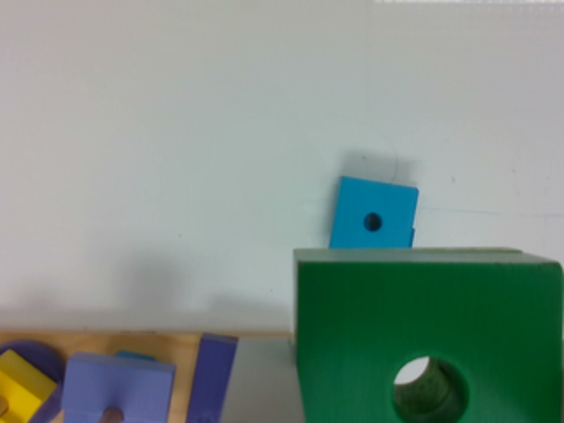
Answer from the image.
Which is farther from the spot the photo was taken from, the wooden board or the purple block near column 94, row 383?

That's the wooden board.

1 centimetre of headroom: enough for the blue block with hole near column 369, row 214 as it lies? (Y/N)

N

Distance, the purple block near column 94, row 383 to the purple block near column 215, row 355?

Around 9.9 centimetres, point to point.

